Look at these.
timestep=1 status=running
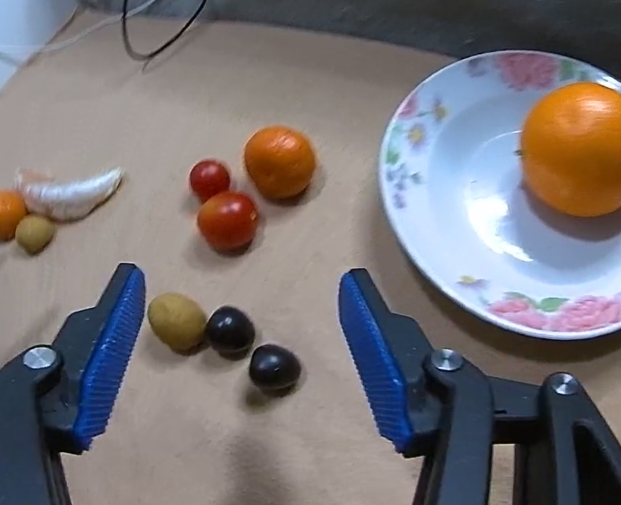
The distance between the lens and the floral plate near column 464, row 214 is 22 centimeters.
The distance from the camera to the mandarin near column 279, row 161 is 22 centimeters.
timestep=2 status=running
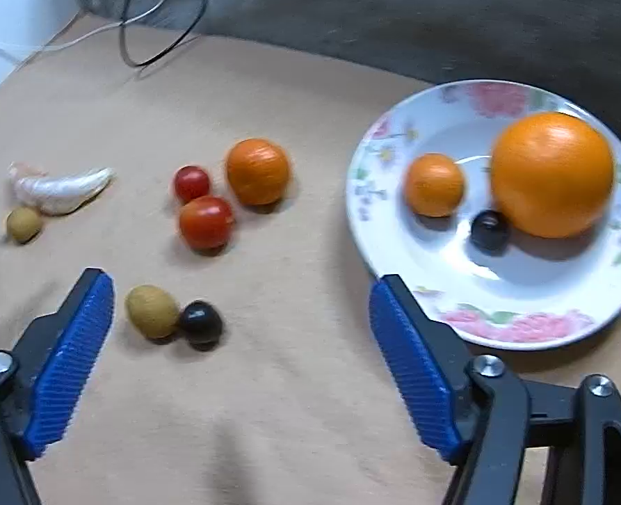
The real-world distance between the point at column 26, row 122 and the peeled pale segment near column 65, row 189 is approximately 16 centimeters.
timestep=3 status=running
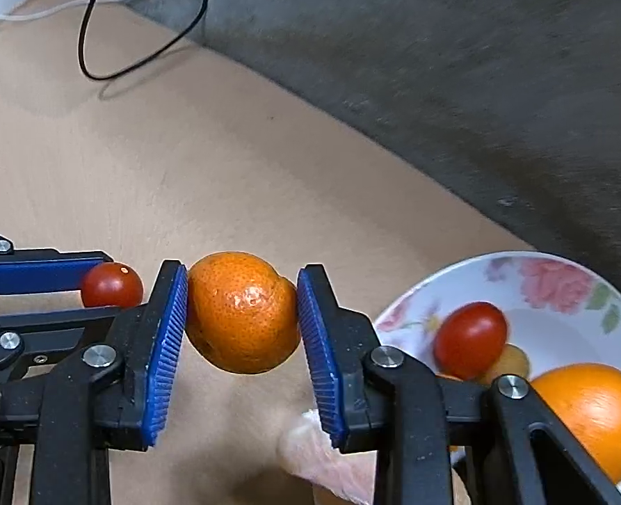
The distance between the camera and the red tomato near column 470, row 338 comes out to 17 centimeters.
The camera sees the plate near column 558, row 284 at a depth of 19 centimeters.
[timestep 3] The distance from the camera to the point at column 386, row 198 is 24 centimeters.
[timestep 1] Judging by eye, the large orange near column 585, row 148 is 16 centimeters from the camera.
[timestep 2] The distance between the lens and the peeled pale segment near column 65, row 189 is 27 centimeters.
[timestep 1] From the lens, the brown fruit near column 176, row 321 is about 19 centimeters away.
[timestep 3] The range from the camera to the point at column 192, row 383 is 19 centimeters.
